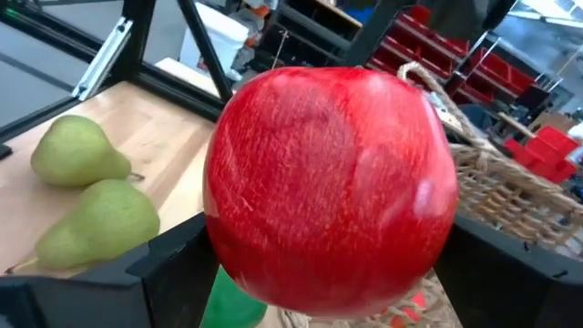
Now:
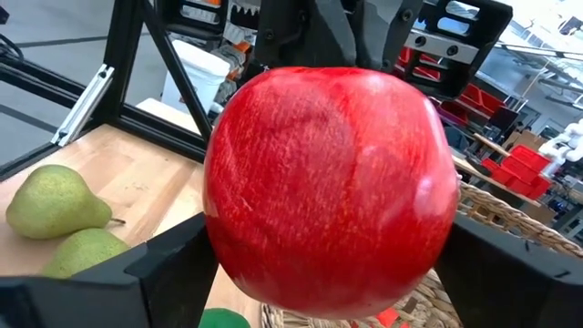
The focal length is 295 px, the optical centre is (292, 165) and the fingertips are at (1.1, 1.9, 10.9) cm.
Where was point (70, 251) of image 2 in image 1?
[92, 199]
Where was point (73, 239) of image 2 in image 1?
[95, 188]
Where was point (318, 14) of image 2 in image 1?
out of view
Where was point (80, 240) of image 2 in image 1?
[101, 190]
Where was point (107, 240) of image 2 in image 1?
[128, 192]
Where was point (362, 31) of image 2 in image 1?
out of view
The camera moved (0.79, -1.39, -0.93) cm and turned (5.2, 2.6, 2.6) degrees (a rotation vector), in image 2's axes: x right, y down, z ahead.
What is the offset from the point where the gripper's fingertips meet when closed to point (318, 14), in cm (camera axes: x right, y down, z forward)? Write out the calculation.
Same point in image 1: out of view, so can't triangulate
Depth ≈ 11.1 cm
Right of the camera = (x − centre x) × depth ÷ focal length = (318 − 292) × 11.1 ÷ 295 = 1.0 cm
Down from the camera = (y − centre y) × depth ÷ focal length = (14 − 165) × 11.1 ÷ 295 = -5.7 cm
From the fingertips = (right, down, depth) − fingertips = (1.0, -5.7, 11.1) − (1.1, 1.9, 10.9) = (-0.1, -7.6, 0.2) cm
Between the fingers? no
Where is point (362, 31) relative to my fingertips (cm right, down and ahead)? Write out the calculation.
Same point in image 1: out of view, so can't triangulate
Depth ≈ 10.5 cm
Right of the camera = (x − centre x) × depth ÷ focal length = (362 − 292) × 10.5 ÷ 295 = 2.5 cm
Down from the camera = (y − centre y) × depth ÷ focal length = (31 − 165) × 10.5 ÷ 295 = -4.8 cm
From the fingertips = (right, down, depth) − fingertips = (2.5, -4.8, 10.5) − (1.1, 1.9, 10.9) = (1.4, -6.7, -0.4) cm
Between the fingers? no
